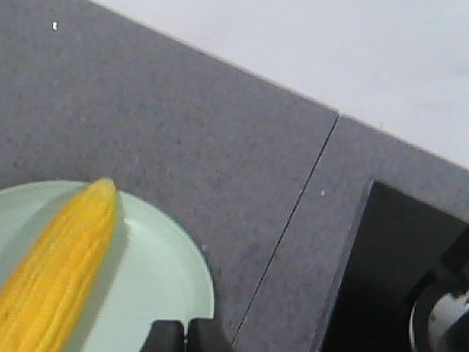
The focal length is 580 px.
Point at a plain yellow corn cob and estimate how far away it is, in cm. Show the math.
Position in the image: (20, 338)
Edges: (19, 266), (85, 301)
Apparent size = √((85 - 19)² + (301 - 266)²) = 75 px
Real size ≈ 4.8 cm
Depth = focal length × real size / apparent size = 580 × 4.8 / 75 = 37.1 cm
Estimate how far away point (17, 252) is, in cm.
41.7
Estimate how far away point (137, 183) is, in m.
0.506
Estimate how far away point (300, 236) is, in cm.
51.1
